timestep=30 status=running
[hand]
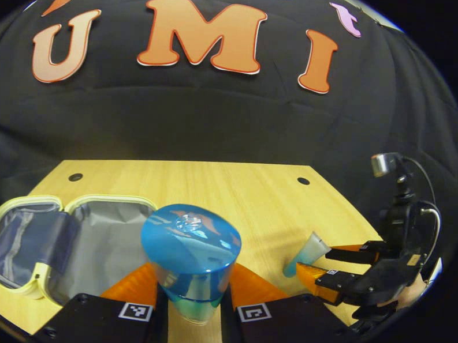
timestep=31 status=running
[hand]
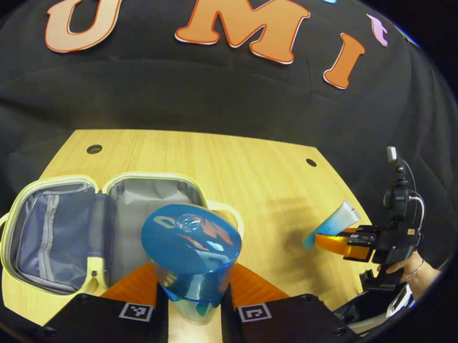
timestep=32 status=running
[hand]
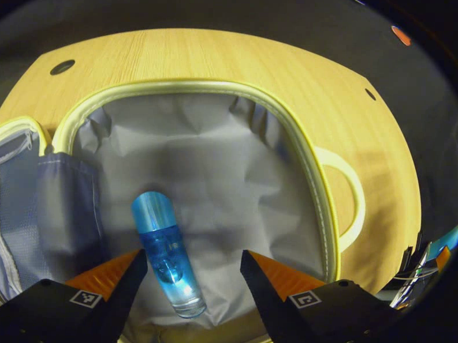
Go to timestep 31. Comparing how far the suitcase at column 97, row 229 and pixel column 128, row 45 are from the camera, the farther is pixel column 128, row 45.
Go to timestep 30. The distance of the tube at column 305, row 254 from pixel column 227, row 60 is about 60 cm.
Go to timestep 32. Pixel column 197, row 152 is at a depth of 21 cm.
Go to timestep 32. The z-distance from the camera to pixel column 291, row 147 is 18 cm.
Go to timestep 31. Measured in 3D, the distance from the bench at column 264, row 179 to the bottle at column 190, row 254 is 56 cm.
